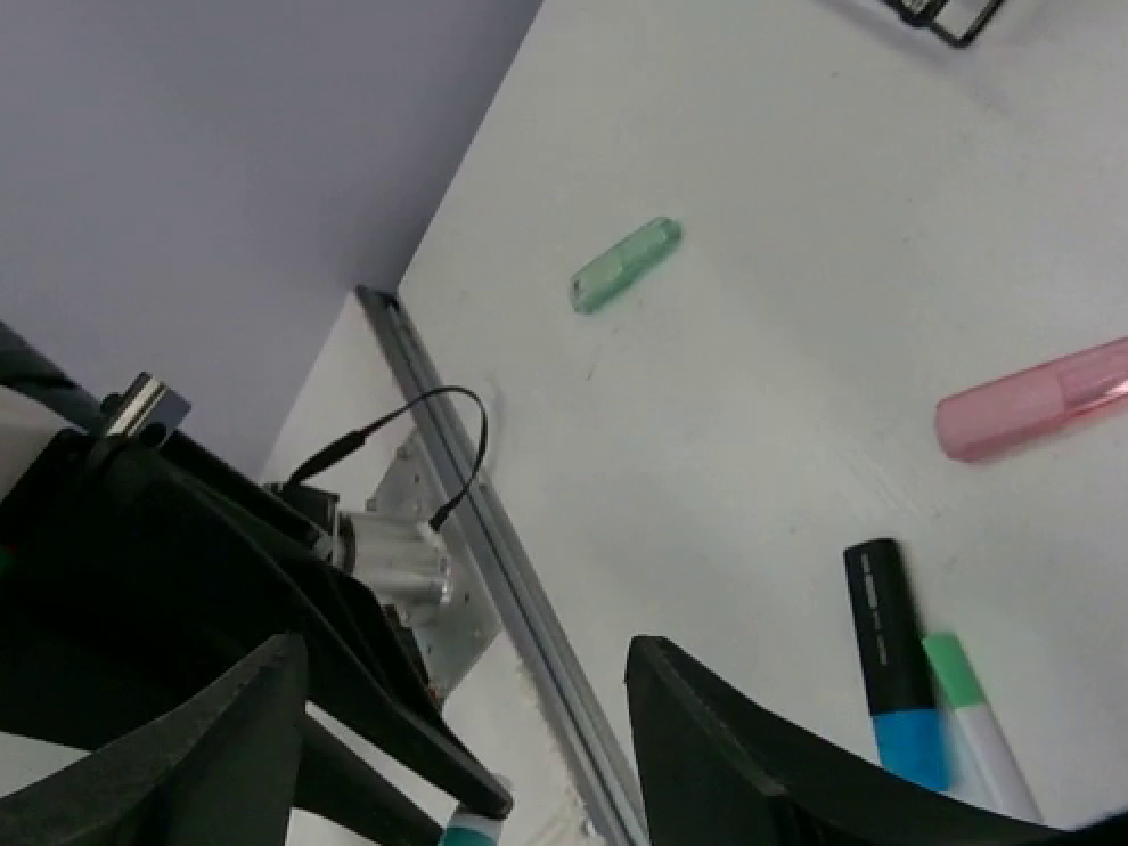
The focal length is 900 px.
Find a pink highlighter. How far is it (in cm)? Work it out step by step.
Position in the image: (990, 418)
Opposite edges: (1054, 362), (1074, 420)
Size in the image = √((1074 - 1054)² + (420 - 362)²) = 61 px
Real size ≈ 2.3 cm
Distance from the camera = focal length × real size / size in the image = 900 × 2.3 / 61 = 33.9 cm
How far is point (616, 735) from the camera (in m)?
0.509
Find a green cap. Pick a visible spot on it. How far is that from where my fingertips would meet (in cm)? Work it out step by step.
Where the fingertips would meet: at (464, 656), depth ≈ 14.9 cm
Green cap: at (962, 692), depth ≈ 34.7 cm
Forward = object depth - fingertip depth = 34.7 - 14.9 = 19.8 cm
Right of the fingertips ≈ 19.2 cm
Down from the fingertips ≈ 4.6 cm
Straight-line distance = √(forward² + right² + down²) = √(19.8² + 19.2² + 4.6²) = 28.0 cm
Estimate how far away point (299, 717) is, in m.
0.141
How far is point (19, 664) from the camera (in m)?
0.169
